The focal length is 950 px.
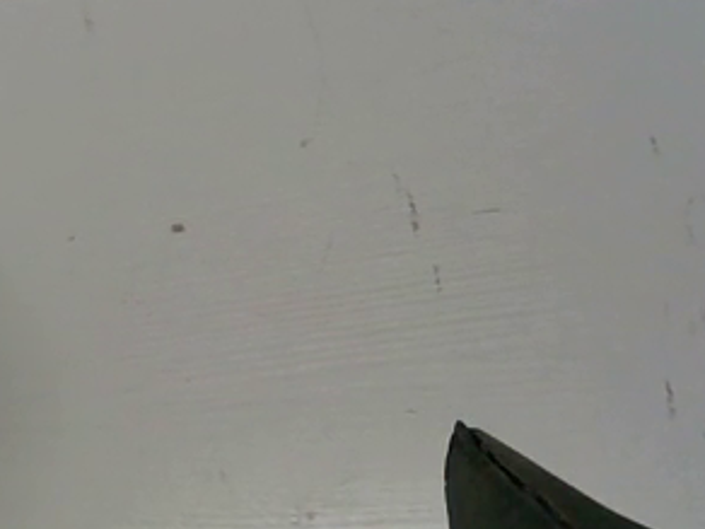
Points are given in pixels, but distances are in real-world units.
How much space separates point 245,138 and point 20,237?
0.124 metres

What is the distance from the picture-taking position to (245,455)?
385 mm

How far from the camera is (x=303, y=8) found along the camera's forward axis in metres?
0.509

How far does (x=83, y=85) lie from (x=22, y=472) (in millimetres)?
221

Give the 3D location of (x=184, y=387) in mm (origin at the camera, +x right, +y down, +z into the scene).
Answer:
(-74, 54, 406)

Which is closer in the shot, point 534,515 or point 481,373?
point 534,515

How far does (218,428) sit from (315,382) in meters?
0.045

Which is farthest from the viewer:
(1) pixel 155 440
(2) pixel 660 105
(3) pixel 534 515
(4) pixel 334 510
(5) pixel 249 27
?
(5) pixel 249 27

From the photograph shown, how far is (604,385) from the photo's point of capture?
0.376m

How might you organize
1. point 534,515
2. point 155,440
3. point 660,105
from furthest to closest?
point 660,105, point 155,440, point 534,515

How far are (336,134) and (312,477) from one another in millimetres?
171

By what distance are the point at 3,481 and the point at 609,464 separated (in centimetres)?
25.2

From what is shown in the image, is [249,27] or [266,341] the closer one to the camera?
[266,341]

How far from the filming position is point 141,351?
41.9 cm

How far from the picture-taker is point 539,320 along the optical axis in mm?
395

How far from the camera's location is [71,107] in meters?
0.506

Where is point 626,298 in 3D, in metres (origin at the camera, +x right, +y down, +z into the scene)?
(0.108, 0.014, 0.393)

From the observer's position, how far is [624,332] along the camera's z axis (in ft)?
1.266

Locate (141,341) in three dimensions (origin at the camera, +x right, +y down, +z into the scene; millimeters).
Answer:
(-96, 35, 422)

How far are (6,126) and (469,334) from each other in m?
0.283

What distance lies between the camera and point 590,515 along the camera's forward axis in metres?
0.108

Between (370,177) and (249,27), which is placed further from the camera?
(249,27)

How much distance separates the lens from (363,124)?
0.464 m
